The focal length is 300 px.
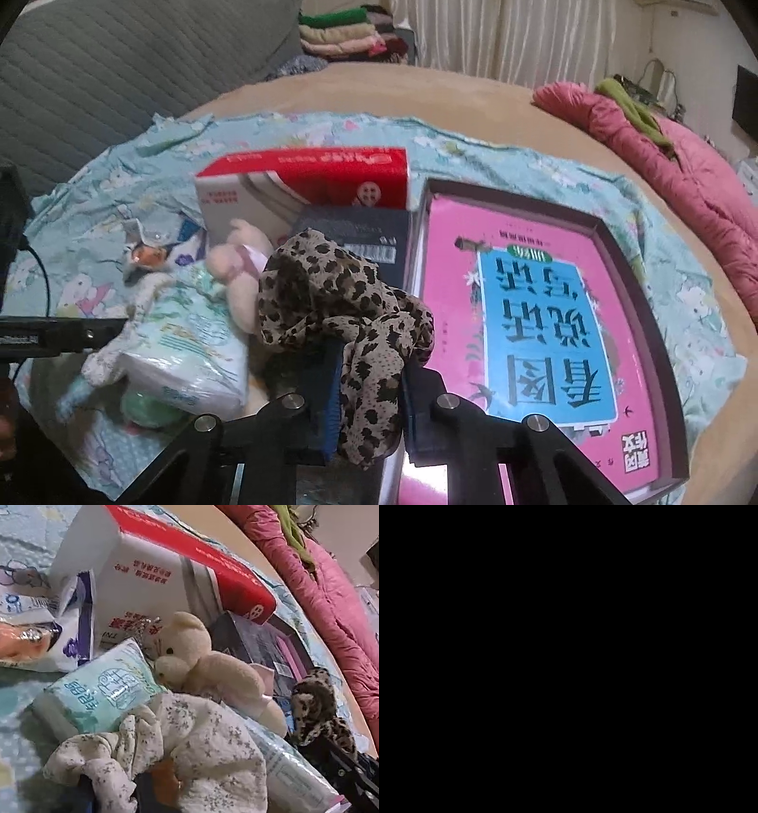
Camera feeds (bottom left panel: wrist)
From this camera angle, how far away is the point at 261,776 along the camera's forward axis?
0.12 m

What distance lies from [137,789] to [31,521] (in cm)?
27.1

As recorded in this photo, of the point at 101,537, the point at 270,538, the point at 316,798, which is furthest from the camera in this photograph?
the point at 270,538

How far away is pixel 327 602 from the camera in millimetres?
983

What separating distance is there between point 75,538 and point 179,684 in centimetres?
12.3

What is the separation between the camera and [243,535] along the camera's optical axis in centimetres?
101.8

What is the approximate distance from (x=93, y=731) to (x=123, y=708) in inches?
0.83

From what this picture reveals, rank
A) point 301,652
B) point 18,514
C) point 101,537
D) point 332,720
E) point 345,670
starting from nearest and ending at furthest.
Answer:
point 101,537
point 332,720
point 18,514
point 301,652
point 345,670

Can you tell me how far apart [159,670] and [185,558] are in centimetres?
7.5

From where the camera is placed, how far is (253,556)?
0.88 metres

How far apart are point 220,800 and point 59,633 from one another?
111 mm

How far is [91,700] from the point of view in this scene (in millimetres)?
132

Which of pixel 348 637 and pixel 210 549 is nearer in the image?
pixel 210 549

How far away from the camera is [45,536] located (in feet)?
0.79

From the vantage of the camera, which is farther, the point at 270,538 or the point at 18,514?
the point at 270,538

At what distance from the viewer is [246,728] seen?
130mm

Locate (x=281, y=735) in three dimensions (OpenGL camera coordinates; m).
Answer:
(0.059, -0.045, -0.177)

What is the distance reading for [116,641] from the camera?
0.21 m

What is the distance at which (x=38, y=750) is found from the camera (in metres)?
0.13

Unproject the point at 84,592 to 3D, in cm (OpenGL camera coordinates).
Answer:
(-5.8, 3.9, -16.0)

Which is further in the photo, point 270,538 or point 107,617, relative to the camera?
point 270,538

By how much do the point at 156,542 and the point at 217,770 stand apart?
131 mm

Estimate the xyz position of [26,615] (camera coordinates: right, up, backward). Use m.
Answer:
(-0.078, 0.024, -0.131)
